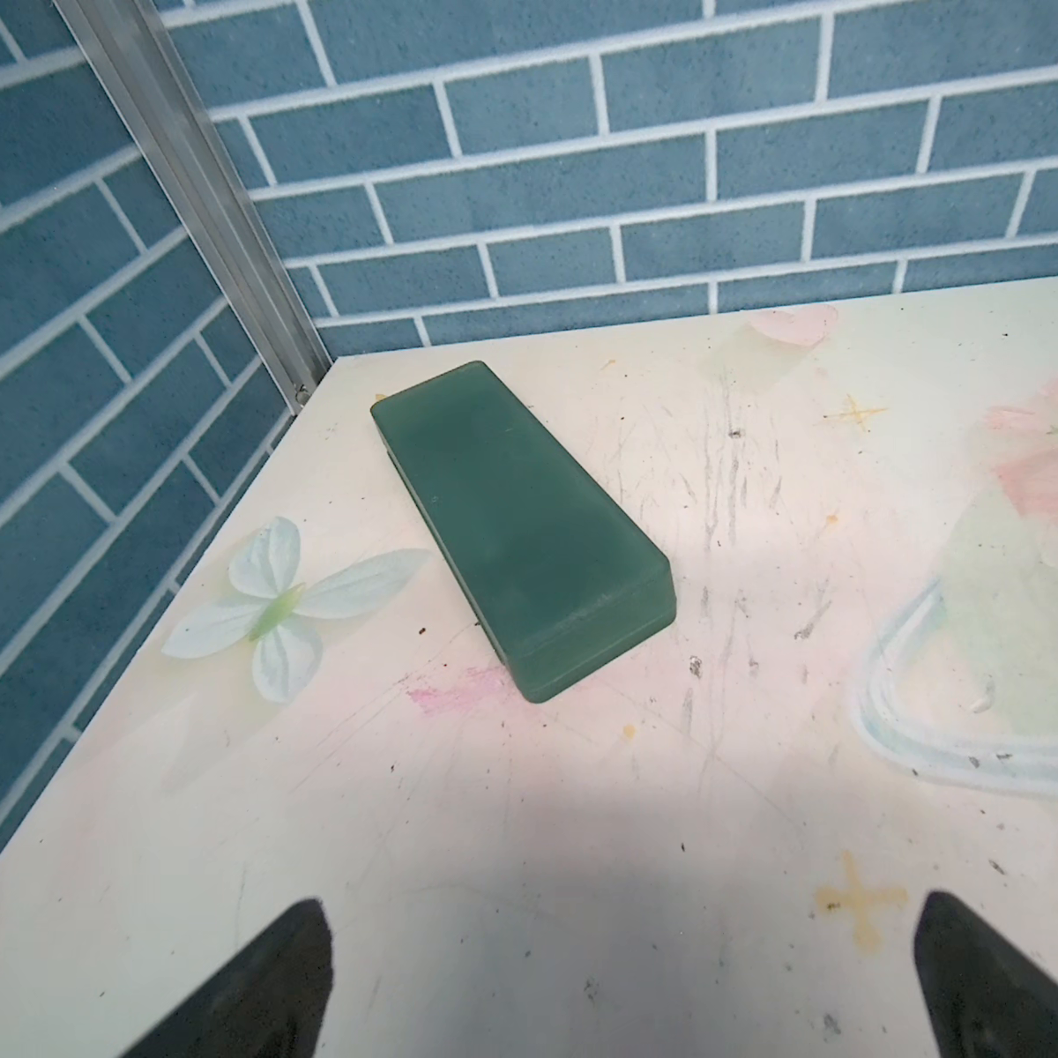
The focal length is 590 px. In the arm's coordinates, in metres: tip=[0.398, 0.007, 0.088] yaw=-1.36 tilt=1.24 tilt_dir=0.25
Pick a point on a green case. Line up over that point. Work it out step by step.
Green case: pixel (561, 570)
Spot straight below the gripper: (649, 1027)
Gap right in the picture ≈ -0.026 m
Gap up in the picture ≈ 0.128 m
Picture right, in the arm's axes = (cos(yaw), sin(yaw)) = (cos(-1.36), sin(-1.36)) = (0.209, -0.978)
Picture up, in the arm's axes = (-sin(yaw), cos(yaw)) = (0.978, 0.209)
Move = gap right * picture right + gap up * picture up = -0.026 * (0.209, -0.978) + 0.128 * (0.978, 0.209) = (0.120, 0.052) m
Target = tip + move = (0.398, 0.007) + (0.120, 0.052) = (0.518, 0.059) m
Distance to move = sqrt(0.120^2 + 0.052^2) = 0.131 m
Lined up before moving (within 0.02 m)? 0.131 >= 0.02, so no
